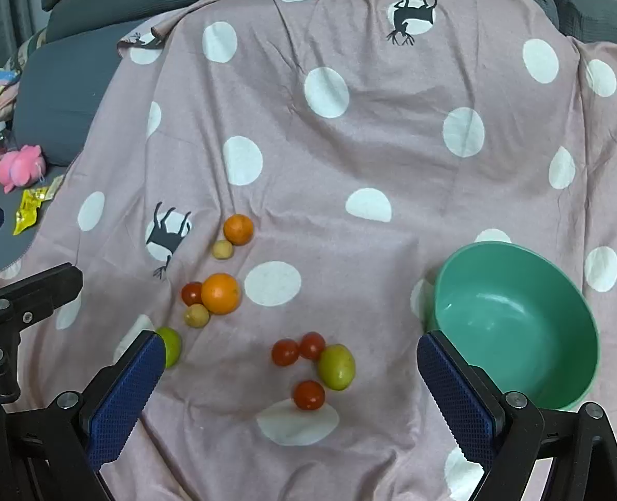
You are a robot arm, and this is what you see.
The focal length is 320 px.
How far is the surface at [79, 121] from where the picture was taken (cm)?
~49.4 cm.
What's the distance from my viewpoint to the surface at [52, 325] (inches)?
~12.1 in.
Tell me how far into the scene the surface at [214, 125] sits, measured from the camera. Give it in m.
~0.427 m.
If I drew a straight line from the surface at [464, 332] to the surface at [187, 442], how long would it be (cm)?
~30.4 cm.
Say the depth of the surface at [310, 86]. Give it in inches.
~15.5 in.
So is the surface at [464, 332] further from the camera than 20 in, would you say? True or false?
False.
